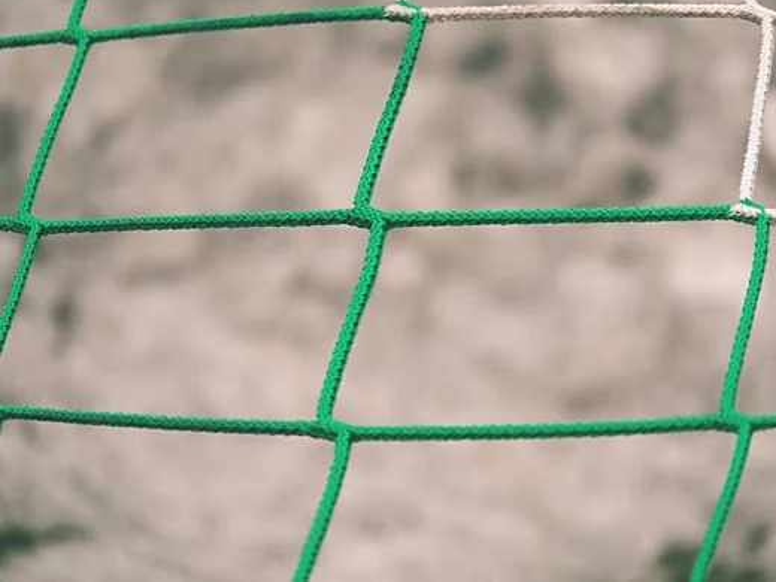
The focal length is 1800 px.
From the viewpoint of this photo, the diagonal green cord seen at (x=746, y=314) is 24.1 inches away.
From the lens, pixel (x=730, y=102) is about 25.7 inches away.
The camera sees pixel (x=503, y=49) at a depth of 25.9 inches.
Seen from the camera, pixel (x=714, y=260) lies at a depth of 25.2 inches.
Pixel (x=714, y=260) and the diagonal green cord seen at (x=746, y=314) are 1.3 inches apart.
